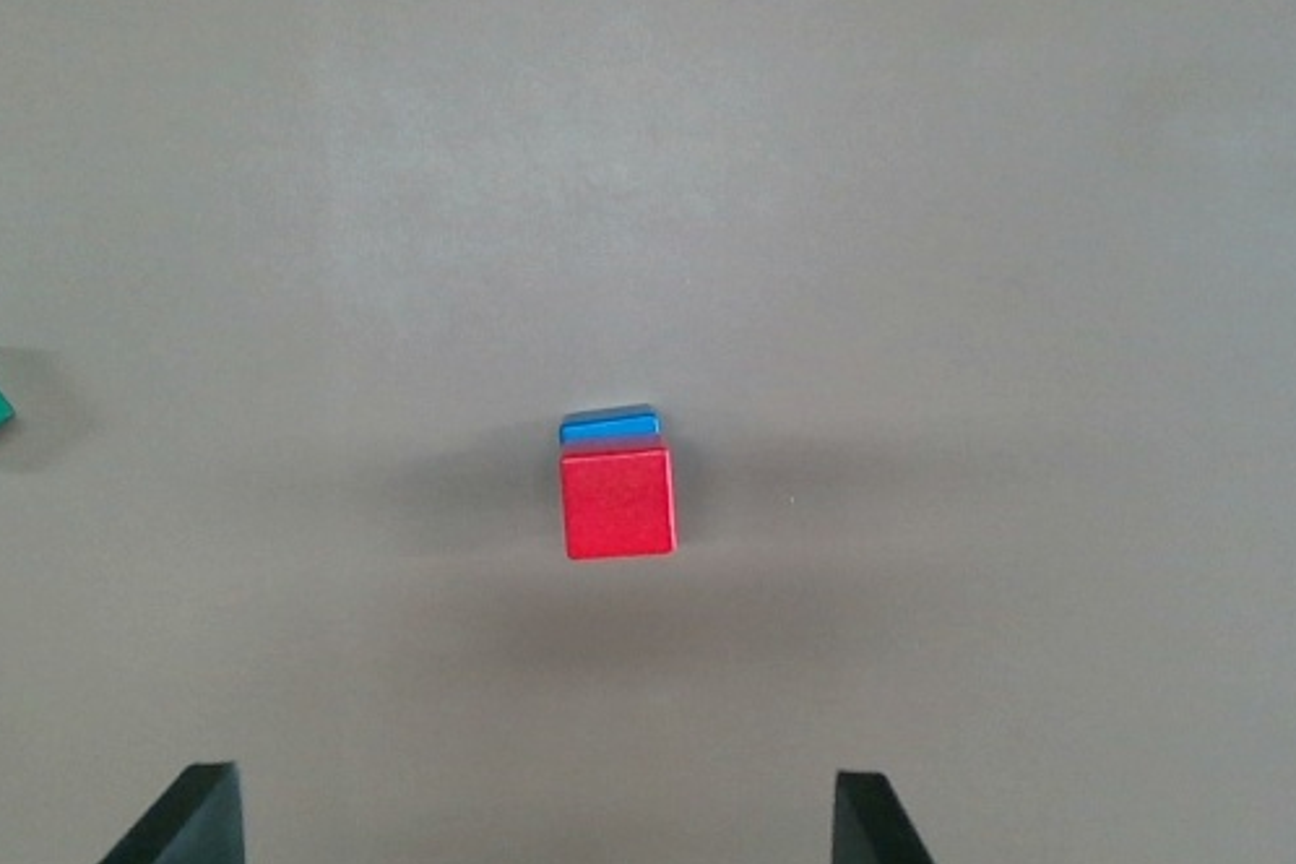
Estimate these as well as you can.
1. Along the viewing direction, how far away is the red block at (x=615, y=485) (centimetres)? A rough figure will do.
Around 46 centimetres
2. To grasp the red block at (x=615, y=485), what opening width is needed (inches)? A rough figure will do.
Around 2 inches
